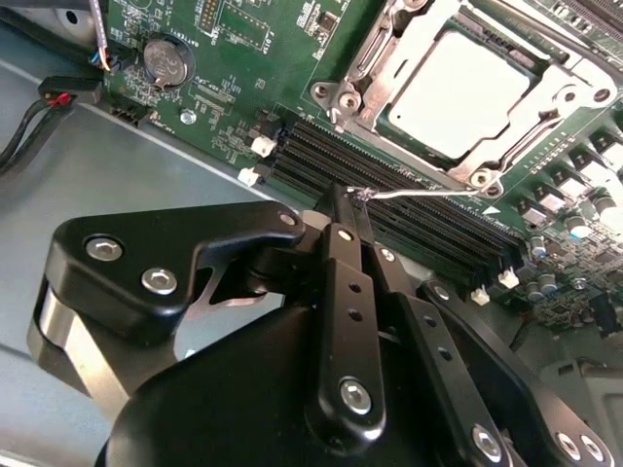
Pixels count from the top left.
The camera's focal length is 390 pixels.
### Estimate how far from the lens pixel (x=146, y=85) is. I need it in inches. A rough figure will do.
7 inches from the camera.

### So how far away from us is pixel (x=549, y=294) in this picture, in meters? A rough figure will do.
Estimated at 0.23 meters.

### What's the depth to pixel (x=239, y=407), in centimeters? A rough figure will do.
Roughly 6 centimeters.

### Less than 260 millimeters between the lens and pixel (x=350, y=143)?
Yes

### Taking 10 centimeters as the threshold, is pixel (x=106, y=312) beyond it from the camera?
No

